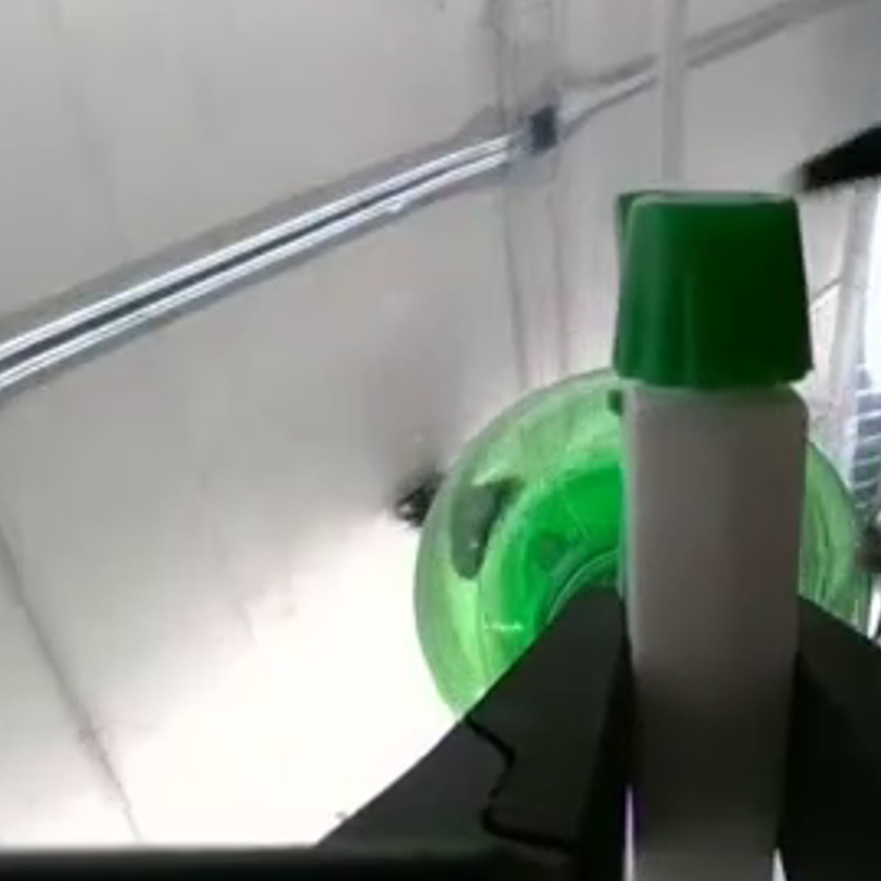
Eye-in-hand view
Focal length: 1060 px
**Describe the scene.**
Dark gripper jaws hold a white, bottle-like container with a green cap. Behind it is a round, translucent green object against a pale surface, with a shiny metallic strip running diagonally across the upper left.

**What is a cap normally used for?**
Closing a container.

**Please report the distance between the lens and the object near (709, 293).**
~83 mm

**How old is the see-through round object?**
Can't tell from the photo.

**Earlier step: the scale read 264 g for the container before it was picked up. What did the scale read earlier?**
The scale read 264 g.

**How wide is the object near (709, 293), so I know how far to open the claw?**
~15 mm

